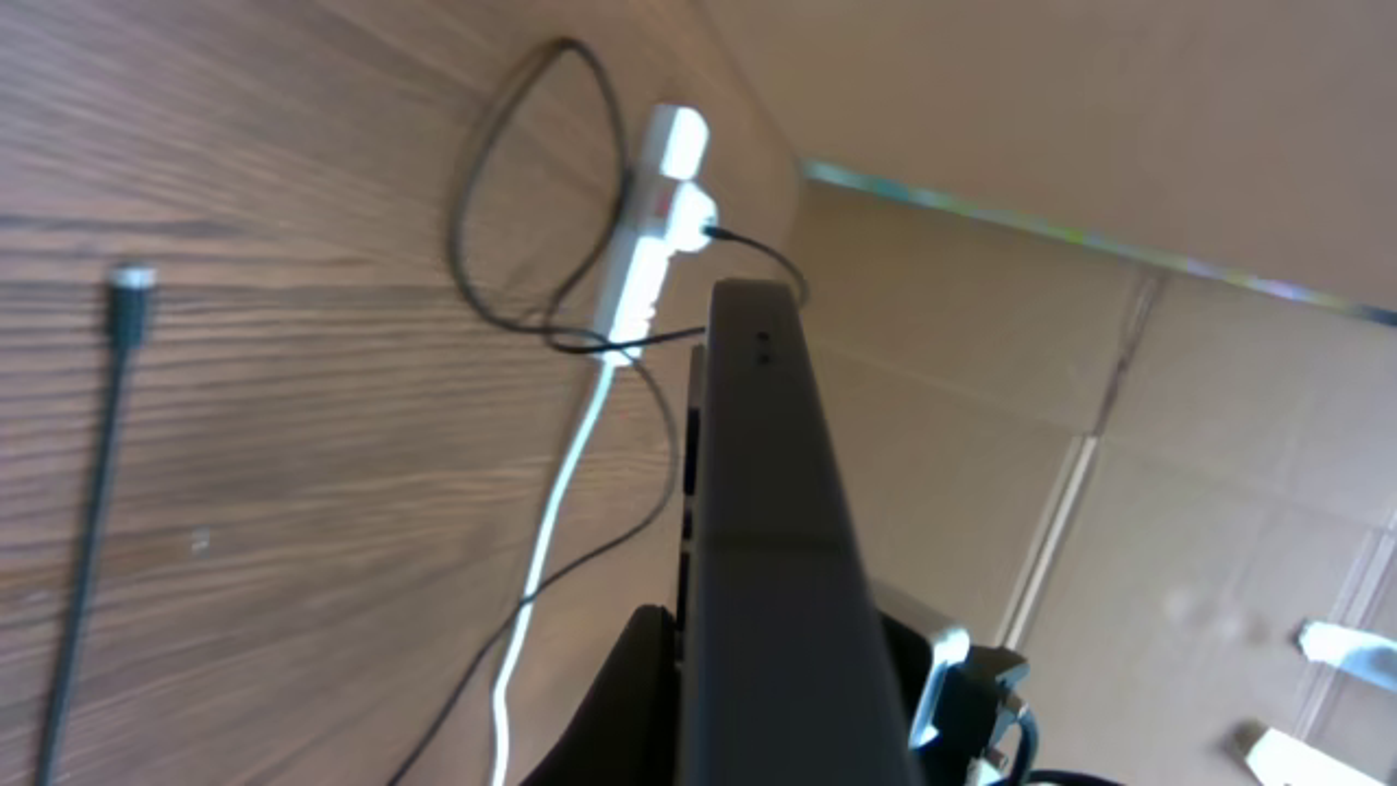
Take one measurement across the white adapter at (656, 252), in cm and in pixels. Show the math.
Actual span ~ 18.4 cm
Edge pixels: (631, 338), (698, 115)
Span in the image = sqrt((698 - 631)**2 + (338 - 115)**2) = 233 px
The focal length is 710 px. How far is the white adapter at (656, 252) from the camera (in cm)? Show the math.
Distance = focal length * actual span / span in the image = 710 * 18.4 / 233 = 56.1 cm
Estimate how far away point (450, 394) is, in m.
0.43
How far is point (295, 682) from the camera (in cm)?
39.1
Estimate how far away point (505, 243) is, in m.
0.43
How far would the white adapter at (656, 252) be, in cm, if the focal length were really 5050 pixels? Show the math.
Distance = focal length * actual span / span in the image = 5050 * 18.4 / 233 = 398.8 cm
